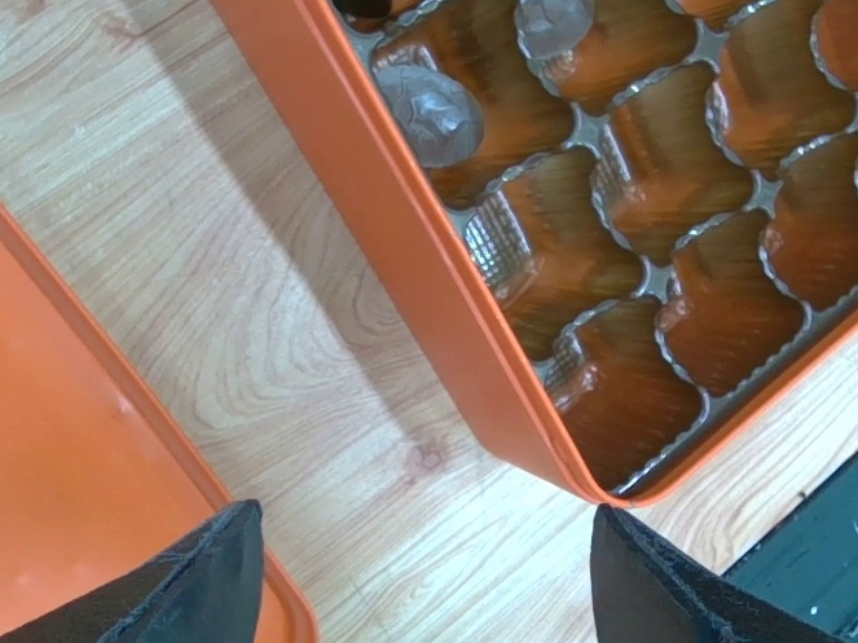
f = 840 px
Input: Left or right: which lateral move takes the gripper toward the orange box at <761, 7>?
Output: right
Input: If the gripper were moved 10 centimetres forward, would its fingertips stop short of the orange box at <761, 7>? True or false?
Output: True.
